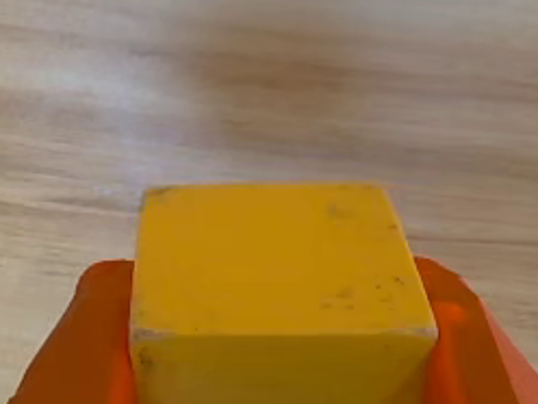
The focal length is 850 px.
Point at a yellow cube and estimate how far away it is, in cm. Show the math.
Pixel: (283, 322)
Edge pixels: (131, 341), (434, 341)
Apparent span = 434 − 131 = 303 px
Actual span ≈ 4.2 cm
Distance = focal length × actual span ÷ apparent span = 850 × 4.2 ÷ 303 = 11.8 cm
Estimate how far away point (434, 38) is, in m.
0.204
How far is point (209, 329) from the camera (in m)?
0.119
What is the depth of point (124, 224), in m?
0.226
